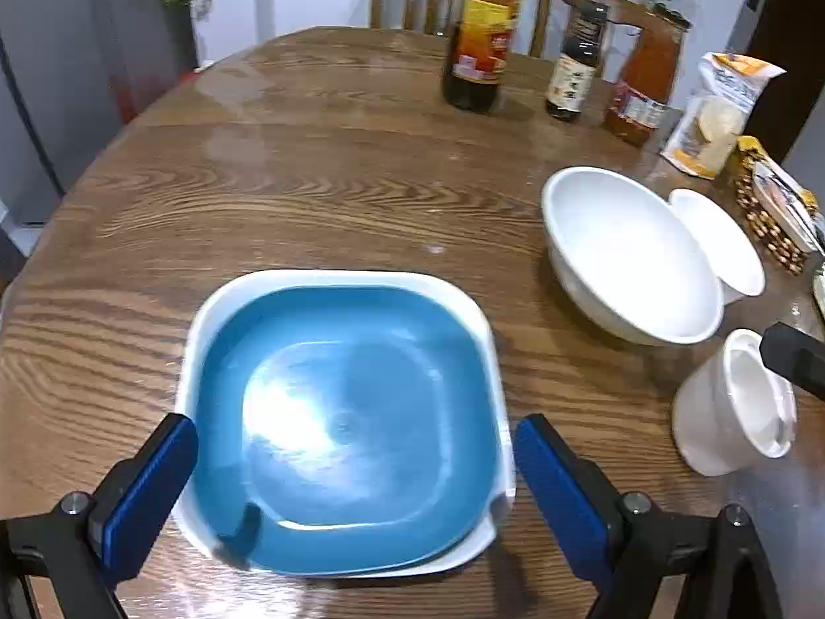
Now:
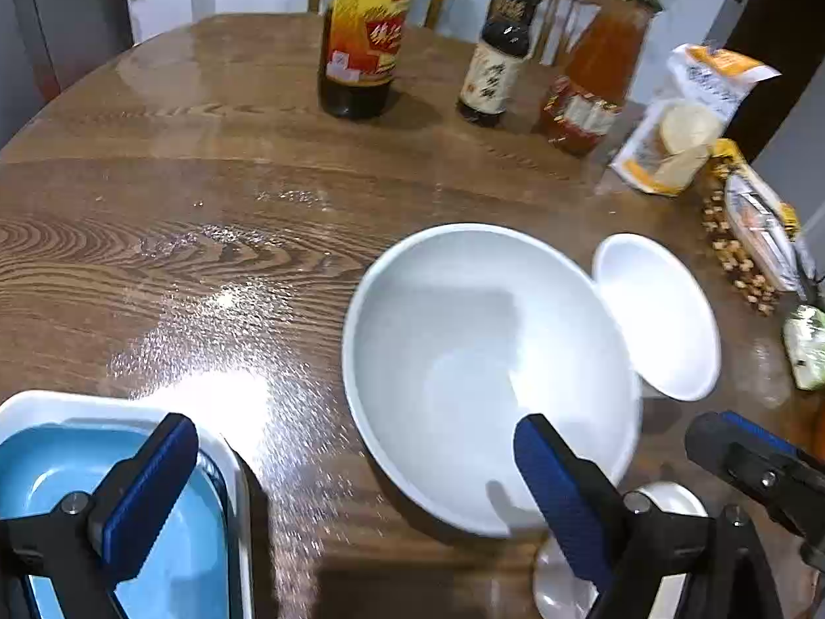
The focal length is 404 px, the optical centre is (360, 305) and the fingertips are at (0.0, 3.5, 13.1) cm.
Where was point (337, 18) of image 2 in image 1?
[466, 29]
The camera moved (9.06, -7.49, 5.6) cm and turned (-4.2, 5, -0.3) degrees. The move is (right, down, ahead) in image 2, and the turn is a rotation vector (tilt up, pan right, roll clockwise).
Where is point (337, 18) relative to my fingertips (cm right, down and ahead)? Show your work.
Same point in image 1: (466, 29)
Lens distortion: too large to triangulate
Depth ≈ 23.5 cm
Right of the camera ≈ -1.7 cm
Down from the camera ≈ -20.4 cm
Offset = (right, down, depth) - fingertips = (-1.7, -20.4, 23.5) - (0.0, 3.5, 13.1) = (-1.7, -23.9, 10.4) cm
Between the fingers? no
